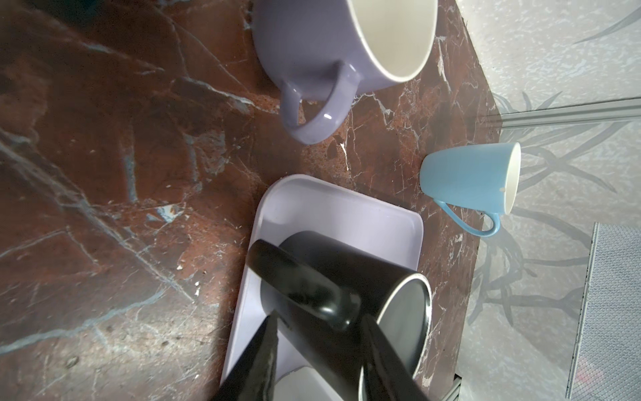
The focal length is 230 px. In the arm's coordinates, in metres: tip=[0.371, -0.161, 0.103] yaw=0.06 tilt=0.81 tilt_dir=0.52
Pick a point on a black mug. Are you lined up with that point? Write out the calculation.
Black mug: at (326, 283)
Spot straight below the gripper: (306, 317)
Gap right in the picture ≈ 0.008 m
Gap up in the picture ≈ 0.014 m
Picture right, in the arm's axes = (cos(yaw), sin(yaw)) = (cos(0.06), sin(0.06)) = (0.998, 0.060)
Picture up, in the arm's axes = (-sin(yaw), cos(yaw)) = (-0.060, 0.998)
Move = gap right × picture right + gap up × picture up = 0.008 × (0.998, 0.060) + 0.014 × (-0.060, 0.998) = (0.007, 0.014) m
New position = tip + move = (0.371, -0.161) + (0.007, 0.014) = (0.378, -0.147) m
Length of the move = √(0.007² + 0.014²) = 0.016 m
Lined up (within 0.02 m)? 0.016 < 0.02, so yes
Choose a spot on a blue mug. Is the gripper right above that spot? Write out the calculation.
Blue mug: at (468, 176)
Spot straight below the gripper: (306, 317)
Gap right in the picture ≈ 0.267 m
Gap up in the picture ≈ 0.050 m
Picture right, in the arm's axes = (cos(yaw), sin(yaw)) = (cos(0.06), sin(0.06)) = (0.998, 0.060)
Picture up, in the arm's axes = (-sin(yaw), cos(yaw)) = (-0.060, 0.998)
Move = gap right × picture right + gap up × picture up = 0.267 × (0.998, 0.060) + 0.050 × (-0.060, 0.998) = (0.263, 0.066) m
New position = tip + move = (0.371, -0.161) + (0.263, 0.066) = (0.634, -0.095) m
Length of the move = √(0.263² + 0.066²) = 0.271 m
Lined up (within 0.02 m)? 0.271 ≥ 0.02, so no
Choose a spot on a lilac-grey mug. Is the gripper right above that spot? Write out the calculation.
Lilac-grey mug: at (337, 49)
Spot straight below the gripper: (306, 317)
Gap right in the picture ≈ 0.025 m
Gap up in the picture ≈ 0.114 m
Picture right, in the arm's axes = (cos(yaw), sin(yaw)) = (cos(0.06), sin(0.06)) = (0.998, 0.060)
Picture up, in the arm's axes = (-sin(yaw), cos(yaw)) = (-0.060, 0.998)
Move = gap right × picture right + gap up × picture up = 0.025 × (0.998, 0.060) + 0.114 × (-0.060, 0.998) = (0.018, 0.115) m
New position = tip + move = (0.371, -0.161) + (0.018, 0.115) = (0.389, -0.046) m
Length of the move = √(0.018² + 0.115²) = 0.116 m
Lined up (within 0.02 m)? 0.116 ≥ 0.02, so no
